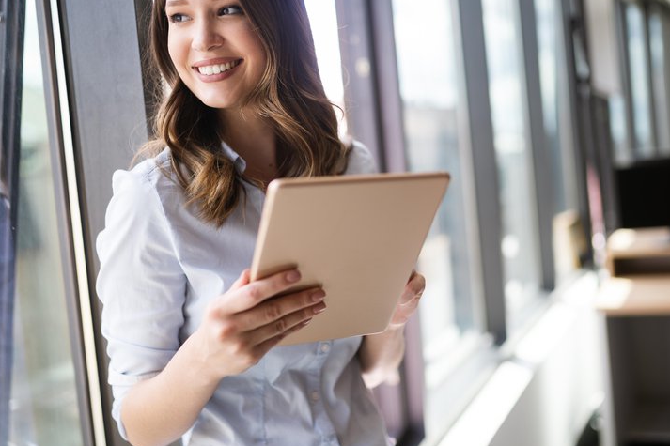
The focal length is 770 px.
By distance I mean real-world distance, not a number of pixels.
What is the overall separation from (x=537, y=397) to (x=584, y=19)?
3.46 meters

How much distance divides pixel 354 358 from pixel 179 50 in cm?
58

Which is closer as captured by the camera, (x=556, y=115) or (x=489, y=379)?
(x=489, y=379)

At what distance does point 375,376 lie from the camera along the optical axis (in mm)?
1357

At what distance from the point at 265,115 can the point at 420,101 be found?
2111 millimetres

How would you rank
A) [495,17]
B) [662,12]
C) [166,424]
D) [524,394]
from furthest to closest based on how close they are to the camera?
[662,12] > [495,17] > [524,394] > [166,424]

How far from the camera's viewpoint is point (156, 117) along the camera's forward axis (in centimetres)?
120

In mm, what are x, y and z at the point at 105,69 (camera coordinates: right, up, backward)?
(-374, 252, -1251)

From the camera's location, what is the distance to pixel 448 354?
11.5ft

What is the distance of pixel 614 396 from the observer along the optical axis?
3.50 meters

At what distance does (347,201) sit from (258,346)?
0.22 m

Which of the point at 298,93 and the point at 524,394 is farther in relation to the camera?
the point at 524,394

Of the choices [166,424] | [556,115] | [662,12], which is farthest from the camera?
[662,12]

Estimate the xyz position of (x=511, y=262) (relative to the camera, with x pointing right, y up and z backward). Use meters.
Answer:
(1.06, -0.24, -4.60)

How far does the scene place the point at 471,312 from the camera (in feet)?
12.5

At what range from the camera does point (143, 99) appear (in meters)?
1.23

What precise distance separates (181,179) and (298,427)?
40cm

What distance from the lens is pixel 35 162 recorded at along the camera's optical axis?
1271 millimetres

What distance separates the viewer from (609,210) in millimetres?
5787

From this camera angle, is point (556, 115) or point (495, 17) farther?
point (556, 115)

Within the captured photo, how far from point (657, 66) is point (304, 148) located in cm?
1026

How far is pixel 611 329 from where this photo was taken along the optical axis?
363 centimetres

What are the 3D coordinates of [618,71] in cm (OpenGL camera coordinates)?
(296, 158, -791)
